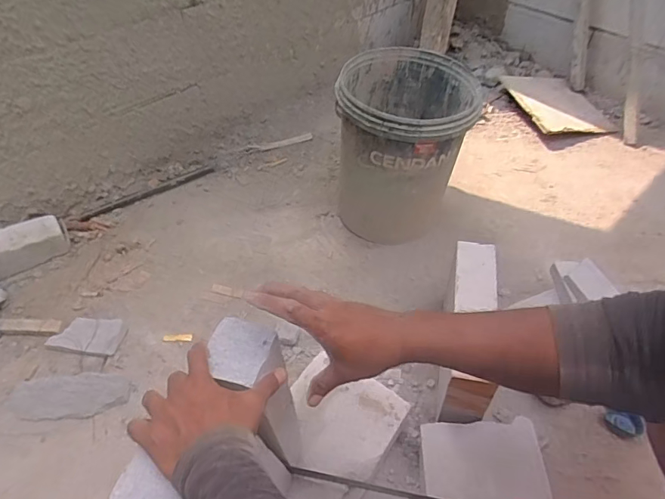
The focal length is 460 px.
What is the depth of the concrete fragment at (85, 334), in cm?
97.3
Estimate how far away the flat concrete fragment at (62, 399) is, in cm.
84.9
